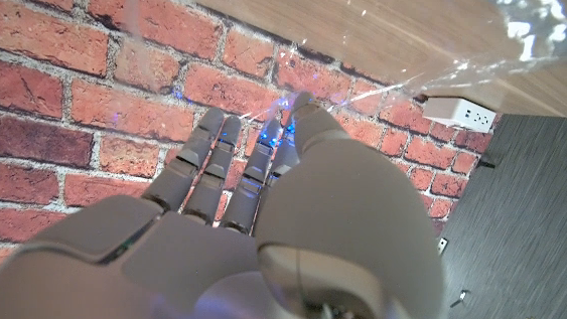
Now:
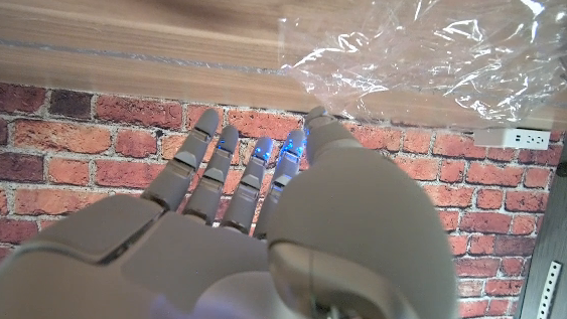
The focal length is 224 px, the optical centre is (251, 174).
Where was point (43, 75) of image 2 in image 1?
out of view
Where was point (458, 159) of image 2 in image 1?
[403, 130]
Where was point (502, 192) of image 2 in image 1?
[432, 174]
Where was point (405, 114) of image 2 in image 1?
[360, 47]
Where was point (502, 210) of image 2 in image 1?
[427, 192]
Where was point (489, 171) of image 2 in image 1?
[427, 149]
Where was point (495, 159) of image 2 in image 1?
[436, 137]
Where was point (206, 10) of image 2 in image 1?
out of view
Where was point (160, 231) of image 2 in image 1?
on the gripper
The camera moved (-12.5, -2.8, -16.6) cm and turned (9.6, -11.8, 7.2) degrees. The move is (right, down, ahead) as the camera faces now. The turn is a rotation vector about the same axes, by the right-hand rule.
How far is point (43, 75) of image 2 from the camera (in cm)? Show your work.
In image 1: out of view, so can't triangulate
Depth by eye ≈ 39.6 cm
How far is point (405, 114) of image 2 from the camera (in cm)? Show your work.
In image 1: (360, 47)
Lens distortion: small, but non-square pixels can throw off triangulation
Depth by eye ≈ 52.0 cm
